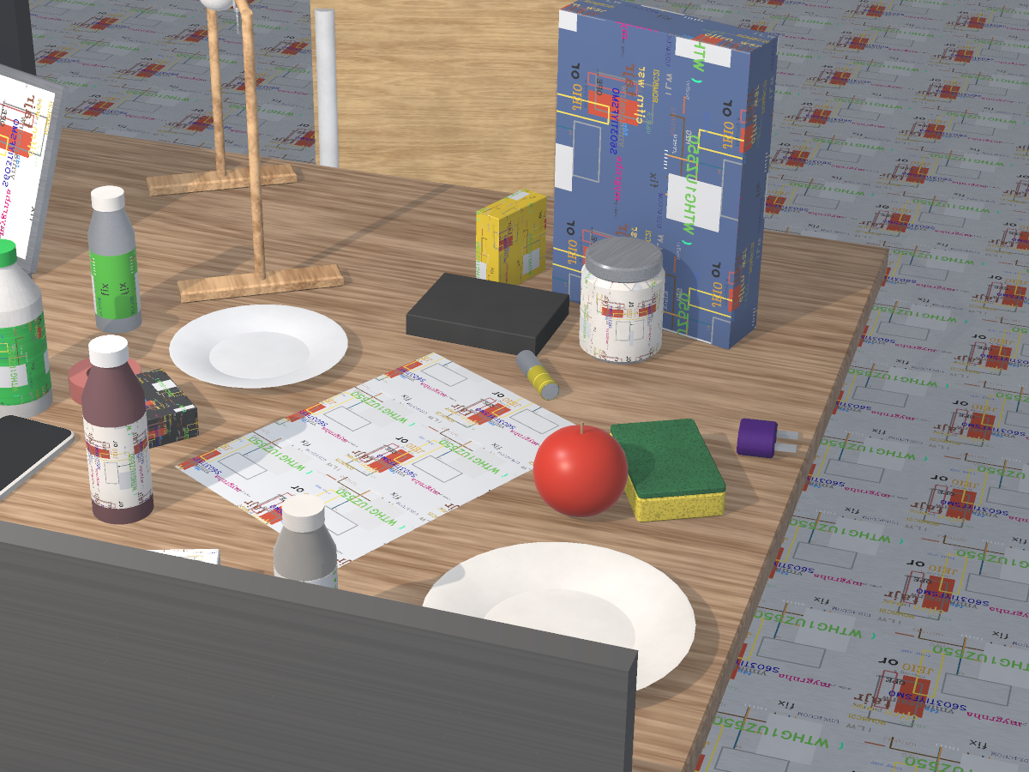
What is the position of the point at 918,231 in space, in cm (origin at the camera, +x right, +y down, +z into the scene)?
(83.3, -31.9, 424.2)

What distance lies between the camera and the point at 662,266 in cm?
193.4

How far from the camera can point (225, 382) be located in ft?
6.025

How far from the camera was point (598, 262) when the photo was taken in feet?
6.113

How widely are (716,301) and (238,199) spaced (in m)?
0.582

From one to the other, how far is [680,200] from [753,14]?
3.644 meters

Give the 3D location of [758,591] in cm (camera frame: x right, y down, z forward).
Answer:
(19.0, 16.0, 160.8)

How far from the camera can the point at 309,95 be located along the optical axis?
4.858 metres

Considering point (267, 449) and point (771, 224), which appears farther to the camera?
point (771, 224)

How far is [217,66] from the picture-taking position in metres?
2.176

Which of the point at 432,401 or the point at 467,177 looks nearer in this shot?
the point at 432,401

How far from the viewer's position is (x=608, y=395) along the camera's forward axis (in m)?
1.853

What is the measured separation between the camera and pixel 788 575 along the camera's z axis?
10.314 ft

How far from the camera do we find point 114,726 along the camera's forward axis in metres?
1.238

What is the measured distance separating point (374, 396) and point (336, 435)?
74 millimetres

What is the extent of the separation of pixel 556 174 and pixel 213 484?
1.560 feet

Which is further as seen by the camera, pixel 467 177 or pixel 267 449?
pixel 467 177
